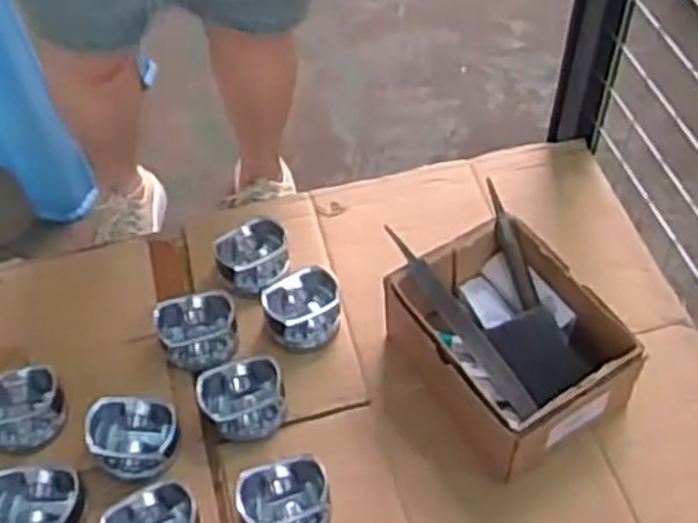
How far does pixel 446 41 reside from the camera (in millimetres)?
1443

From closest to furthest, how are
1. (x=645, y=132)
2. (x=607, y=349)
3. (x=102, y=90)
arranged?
(x=607, y=349), (x=645, y=132), (x=102, y=90)

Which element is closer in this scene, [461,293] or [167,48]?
[461,293]

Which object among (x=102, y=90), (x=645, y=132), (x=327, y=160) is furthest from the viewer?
(x=327, y=160)

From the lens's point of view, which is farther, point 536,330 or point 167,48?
point 167,48

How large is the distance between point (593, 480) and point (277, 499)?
0.277 m

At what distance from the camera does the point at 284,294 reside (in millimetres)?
846

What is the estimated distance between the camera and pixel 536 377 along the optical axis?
0.770 metres

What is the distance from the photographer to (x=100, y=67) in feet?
3.035

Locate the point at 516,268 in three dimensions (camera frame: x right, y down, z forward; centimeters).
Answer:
(16.0, 0.7, 81.7)

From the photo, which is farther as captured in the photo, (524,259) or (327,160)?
(327,160)

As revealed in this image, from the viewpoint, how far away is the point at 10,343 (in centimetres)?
88.1

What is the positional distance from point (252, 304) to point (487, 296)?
9.39 inches

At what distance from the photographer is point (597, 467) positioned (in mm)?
752

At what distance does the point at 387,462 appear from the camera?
773mm

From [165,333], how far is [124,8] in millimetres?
307

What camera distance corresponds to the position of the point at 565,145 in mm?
1007

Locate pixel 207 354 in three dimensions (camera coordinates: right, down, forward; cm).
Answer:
(-13.6, 9.0, 83.6)

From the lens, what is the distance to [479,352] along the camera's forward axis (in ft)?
2.558

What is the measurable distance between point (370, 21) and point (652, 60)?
29.56 inches

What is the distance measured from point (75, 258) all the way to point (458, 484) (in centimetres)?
48.0

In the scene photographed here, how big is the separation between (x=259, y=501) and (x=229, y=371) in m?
0.127

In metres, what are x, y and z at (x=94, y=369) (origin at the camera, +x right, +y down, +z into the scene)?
(-0.249, 0.106, 0.853)
